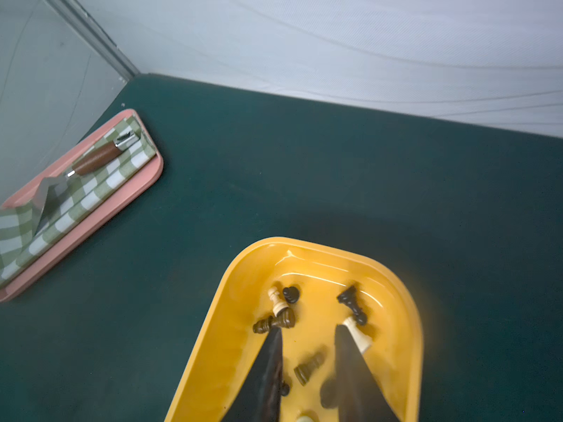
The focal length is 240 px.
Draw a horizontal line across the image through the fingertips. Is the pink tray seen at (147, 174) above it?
yes

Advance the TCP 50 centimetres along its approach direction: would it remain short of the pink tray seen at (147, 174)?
no

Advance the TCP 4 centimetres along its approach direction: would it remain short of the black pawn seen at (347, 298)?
yes

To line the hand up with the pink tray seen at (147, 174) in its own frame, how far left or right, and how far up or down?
9.9 inches to the left; 1.5 inches down

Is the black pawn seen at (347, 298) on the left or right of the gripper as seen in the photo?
right

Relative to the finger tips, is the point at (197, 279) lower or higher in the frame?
higher

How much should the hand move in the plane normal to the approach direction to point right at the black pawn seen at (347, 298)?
1.7 inches to the right; 3.2 inches down

